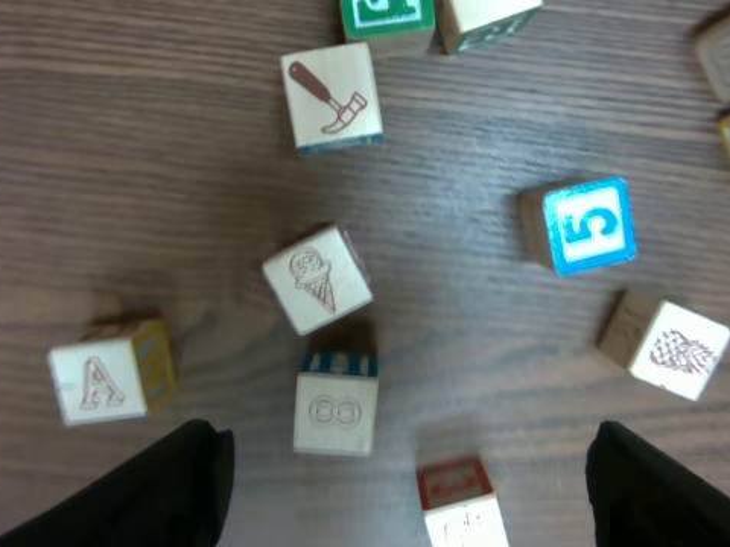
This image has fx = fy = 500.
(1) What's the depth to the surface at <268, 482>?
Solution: Depth: 223mm.
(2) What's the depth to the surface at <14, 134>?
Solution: Depth: 201mm.
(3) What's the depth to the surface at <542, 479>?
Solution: Depth: 220mm.
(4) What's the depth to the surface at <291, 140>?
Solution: Depth: 199mm.
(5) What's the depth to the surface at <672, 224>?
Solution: Depth: 200mm.
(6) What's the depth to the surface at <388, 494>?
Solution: Depth: 222mm.
